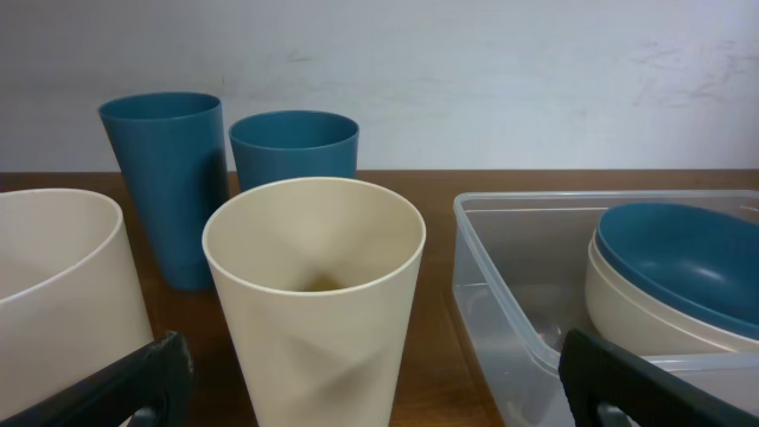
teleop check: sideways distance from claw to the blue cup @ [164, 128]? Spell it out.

Sixteen centimetres left.

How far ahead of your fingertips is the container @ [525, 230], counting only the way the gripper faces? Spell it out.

Twenty-five centimetres.

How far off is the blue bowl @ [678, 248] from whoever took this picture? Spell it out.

Thirty-six centimetres.

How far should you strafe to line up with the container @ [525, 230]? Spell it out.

Thirteen centimetres right.

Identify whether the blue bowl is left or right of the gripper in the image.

Right.

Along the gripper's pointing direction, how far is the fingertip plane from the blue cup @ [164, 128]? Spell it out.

Twenty-one centimetres.

